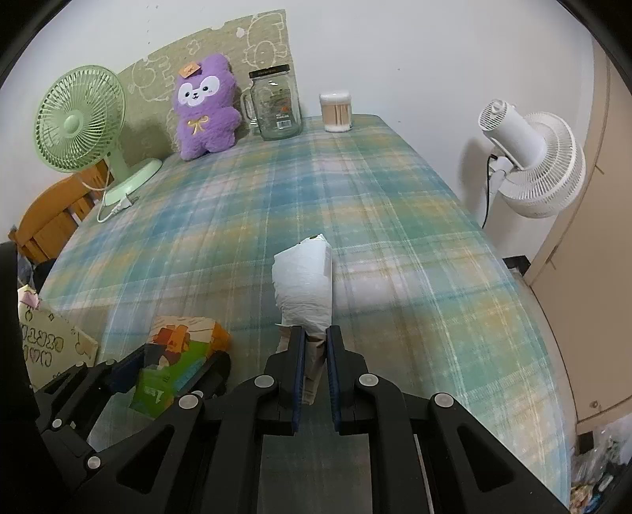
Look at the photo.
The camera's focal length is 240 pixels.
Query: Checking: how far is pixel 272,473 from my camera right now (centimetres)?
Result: It's 9.7cm away.
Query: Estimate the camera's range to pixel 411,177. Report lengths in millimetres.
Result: 256mm or so.
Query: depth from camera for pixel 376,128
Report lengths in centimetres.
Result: Estimated at 38.1cm.
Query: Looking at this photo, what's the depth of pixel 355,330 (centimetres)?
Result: 14.9cm from the camera.
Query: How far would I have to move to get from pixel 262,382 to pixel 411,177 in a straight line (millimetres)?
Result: Somewhere around 268mm.
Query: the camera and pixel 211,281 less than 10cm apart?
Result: nope
